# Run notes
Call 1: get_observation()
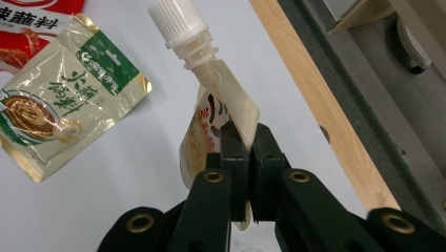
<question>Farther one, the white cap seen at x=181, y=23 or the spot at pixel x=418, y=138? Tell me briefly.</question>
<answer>My answer is the spot at pixel x=418, y=138.</answer>
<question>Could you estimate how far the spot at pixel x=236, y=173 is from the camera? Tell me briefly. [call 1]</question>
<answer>78 mm or so.</answer>
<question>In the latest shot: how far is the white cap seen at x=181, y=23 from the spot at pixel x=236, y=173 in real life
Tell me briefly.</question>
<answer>That's roughly 61 mm.</answer>
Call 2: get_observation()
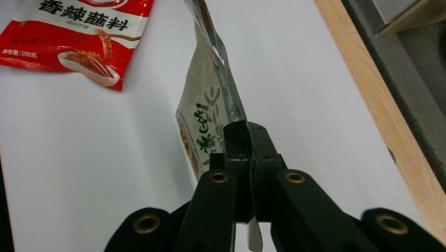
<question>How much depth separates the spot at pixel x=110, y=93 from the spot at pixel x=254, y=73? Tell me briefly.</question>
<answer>Something like 54 mm.</answer>
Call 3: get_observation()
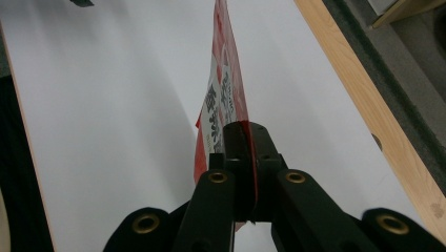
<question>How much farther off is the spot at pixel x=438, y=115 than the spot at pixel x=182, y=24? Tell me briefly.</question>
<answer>It's 819 mm farther away.</answer>
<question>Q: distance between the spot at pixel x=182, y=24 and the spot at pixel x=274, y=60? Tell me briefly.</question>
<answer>roughly 175 mm</answer>
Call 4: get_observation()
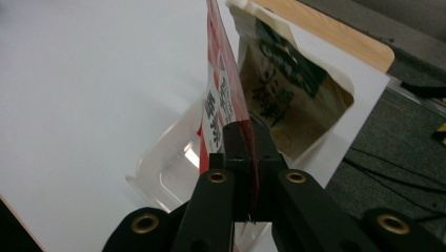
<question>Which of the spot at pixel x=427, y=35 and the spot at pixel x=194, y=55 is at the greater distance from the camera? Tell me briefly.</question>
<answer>The spot at pixel x=427, y=35 is further away.</answer>
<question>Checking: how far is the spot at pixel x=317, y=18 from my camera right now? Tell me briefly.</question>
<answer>It's about 457 mm away.</answer>
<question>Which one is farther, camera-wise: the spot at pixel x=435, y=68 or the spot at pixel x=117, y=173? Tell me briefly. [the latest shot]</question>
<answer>I'd go with the spot at pixel x=435, y=68.</answer>
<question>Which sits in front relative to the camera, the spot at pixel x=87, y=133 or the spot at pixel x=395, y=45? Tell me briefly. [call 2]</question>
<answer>Closer: the spot at pixel x=87, y=133</answer>
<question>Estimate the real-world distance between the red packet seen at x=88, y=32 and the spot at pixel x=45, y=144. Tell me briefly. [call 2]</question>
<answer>approx 148 mm</answer>
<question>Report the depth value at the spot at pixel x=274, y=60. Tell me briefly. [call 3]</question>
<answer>Somewhere near 408 mm.</answer>
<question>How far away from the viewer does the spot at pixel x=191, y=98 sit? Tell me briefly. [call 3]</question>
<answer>Somewhere near 360 mm.</answer>
